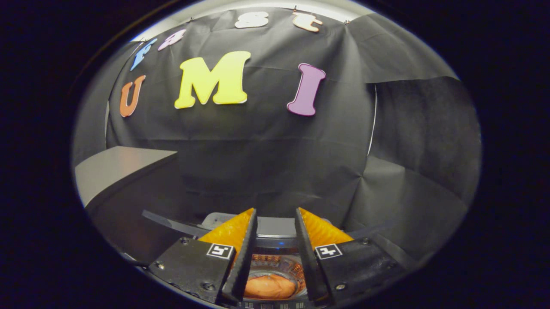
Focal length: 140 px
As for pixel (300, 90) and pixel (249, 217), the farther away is pixel (300, 90).
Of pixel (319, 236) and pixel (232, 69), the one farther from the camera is pixel (232, 69).
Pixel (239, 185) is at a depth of 53.3 centimetres.
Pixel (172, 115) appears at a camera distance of 42.2 centimetres.
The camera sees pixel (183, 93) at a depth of 39.2 centimetres.
